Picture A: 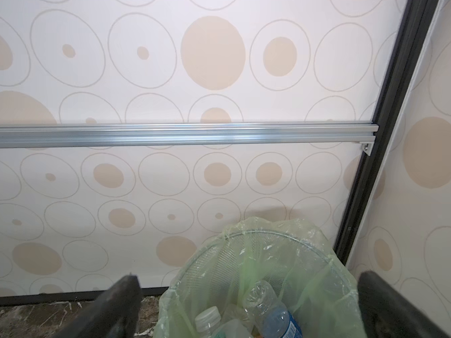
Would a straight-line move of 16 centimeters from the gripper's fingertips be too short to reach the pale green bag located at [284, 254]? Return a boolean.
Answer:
True
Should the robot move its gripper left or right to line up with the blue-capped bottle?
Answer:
Right
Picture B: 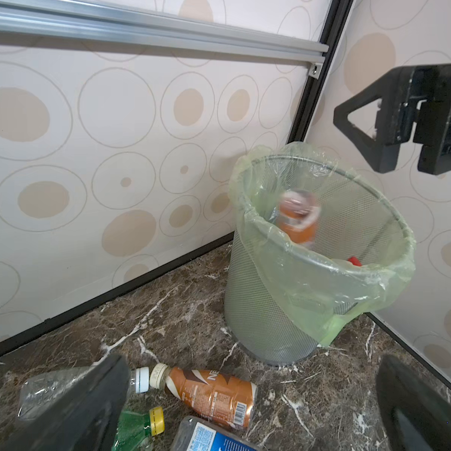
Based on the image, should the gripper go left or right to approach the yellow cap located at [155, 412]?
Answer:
Left
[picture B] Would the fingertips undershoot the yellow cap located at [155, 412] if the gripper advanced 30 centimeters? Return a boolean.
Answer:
False
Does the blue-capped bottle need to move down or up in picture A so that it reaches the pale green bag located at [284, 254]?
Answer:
Up
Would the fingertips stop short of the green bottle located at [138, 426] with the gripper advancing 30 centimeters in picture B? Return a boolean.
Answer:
False
